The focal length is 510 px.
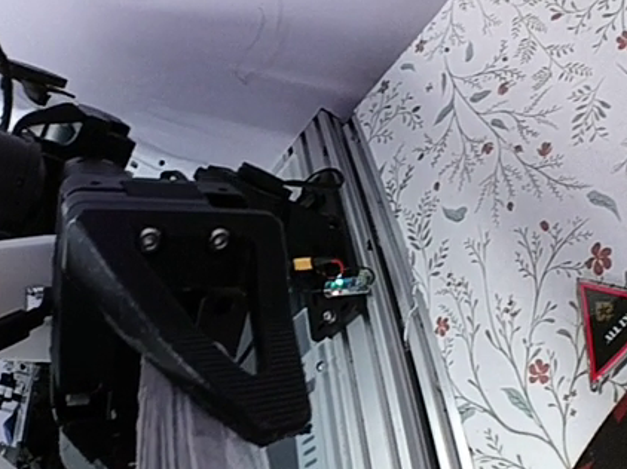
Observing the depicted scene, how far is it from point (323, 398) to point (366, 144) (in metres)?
0.267

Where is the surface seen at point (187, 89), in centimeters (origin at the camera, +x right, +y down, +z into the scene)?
(-15.7, -18.7, 61.8)

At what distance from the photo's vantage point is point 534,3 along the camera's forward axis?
39.2 cm

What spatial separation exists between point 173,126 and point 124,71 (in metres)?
0.104

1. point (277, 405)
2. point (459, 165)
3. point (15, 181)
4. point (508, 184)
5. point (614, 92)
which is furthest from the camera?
point (459, 165)

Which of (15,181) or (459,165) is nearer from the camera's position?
(15,181)

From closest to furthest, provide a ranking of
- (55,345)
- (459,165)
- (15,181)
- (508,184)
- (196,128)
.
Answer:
1. (55,345)
2. (15,181)
3. (508,184)
4. (459,165)
5. (196,128)

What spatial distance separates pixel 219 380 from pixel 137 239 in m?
0.048

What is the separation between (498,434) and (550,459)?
0.042 meters

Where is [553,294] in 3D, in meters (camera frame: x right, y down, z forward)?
(0.151, 0.035, 0.293)

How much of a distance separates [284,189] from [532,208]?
212mm

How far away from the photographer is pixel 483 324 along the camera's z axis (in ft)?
1.087

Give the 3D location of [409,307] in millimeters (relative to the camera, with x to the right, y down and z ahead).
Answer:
(77, 58, 399)

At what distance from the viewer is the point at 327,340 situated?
461 millimetres

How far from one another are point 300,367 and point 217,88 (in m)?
0.563

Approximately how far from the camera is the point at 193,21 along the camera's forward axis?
1.819 feet

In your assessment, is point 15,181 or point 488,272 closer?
point 15,181

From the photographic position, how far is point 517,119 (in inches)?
14.53

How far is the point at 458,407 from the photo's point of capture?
320 mm

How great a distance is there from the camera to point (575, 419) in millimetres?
248

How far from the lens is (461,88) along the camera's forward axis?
440mm

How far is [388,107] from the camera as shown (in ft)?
1.735

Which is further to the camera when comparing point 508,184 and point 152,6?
point 152,6
